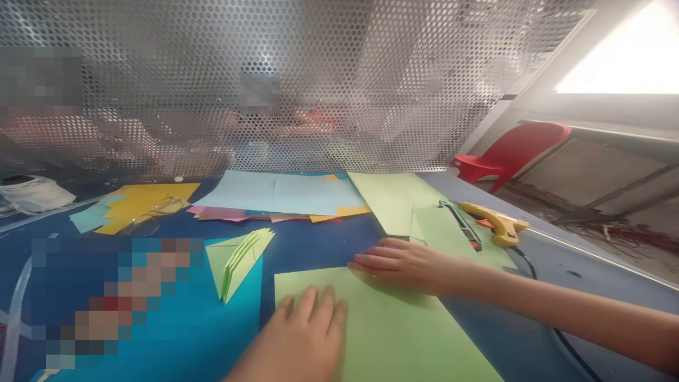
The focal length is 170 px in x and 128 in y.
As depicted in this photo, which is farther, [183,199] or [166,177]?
[166,177]

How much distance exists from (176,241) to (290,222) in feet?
0.669

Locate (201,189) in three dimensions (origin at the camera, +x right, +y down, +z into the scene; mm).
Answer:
(-366, -5, 385)

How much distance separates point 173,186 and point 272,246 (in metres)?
0.384

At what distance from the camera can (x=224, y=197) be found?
1.200 ft

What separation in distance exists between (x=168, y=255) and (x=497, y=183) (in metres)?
2.594

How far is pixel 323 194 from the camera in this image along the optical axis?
0.427 m

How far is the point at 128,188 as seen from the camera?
0.338m

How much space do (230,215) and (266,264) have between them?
0.518 feet

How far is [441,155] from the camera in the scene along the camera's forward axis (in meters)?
0.647

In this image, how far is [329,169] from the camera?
561 millimetres

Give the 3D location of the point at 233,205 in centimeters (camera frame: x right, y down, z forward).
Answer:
(-23.8, 4.4, 34.0)

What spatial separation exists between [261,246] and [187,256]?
0.134 m

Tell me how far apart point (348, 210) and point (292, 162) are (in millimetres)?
308

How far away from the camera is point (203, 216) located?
0.991ft

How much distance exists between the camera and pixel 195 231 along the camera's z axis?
26.1 cm

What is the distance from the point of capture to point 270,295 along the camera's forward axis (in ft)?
0.696

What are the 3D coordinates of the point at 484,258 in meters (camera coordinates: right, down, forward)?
(0.220, 0.140, 0.334)

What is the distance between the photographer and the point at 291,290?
224 mm
